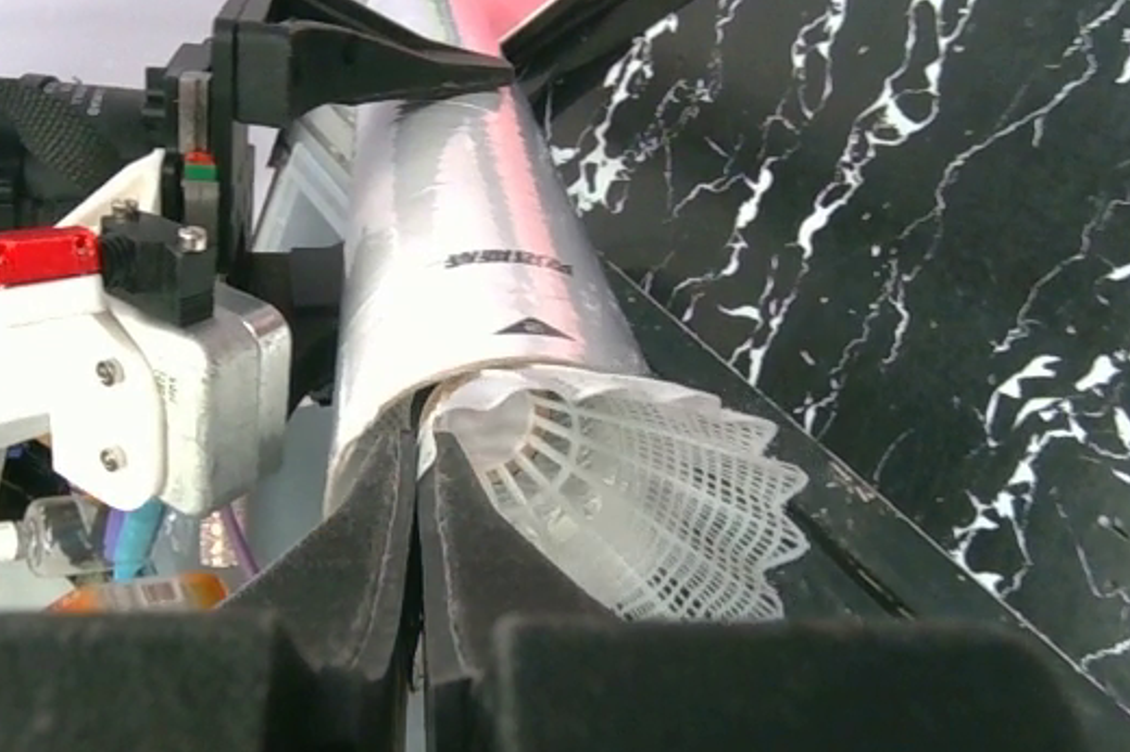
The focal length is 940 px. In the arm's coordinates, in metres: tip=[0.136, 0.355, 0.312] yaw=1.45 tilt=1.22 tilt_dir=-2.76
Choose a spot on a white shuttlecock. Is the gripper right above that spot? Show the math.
White shuttlecock: pixel (629, 474)
Spot straight below the gripper: (1089, 441)
Error right in the image ≈ 0.000 m
Error up in the image ≈ -0.004 m
Image right, in the arm's axes = (cos(yaw), sin(yaw)) = (cos(1.45), sin(1.45)) = (0.121, 0.993)
Image up, in the arm's axes = (-sin(yaw), cos(yaw)) = (-0.993, 0.121)
Move = error right × image right + error up × image up = 0.000 × (0.121, 0.993) + (-0.004) × (-0.993, 0.121) = (0.004, 0.000) m
New position = tip + move = (0.136, 0.355) + (0.004, 0.000) = (0.140, 0.355) m
Length of the move = √(0.004² + 0.000²) = 0.004 m
Lined up (within 0.02 m)? 0.004 < 0.02, so yes
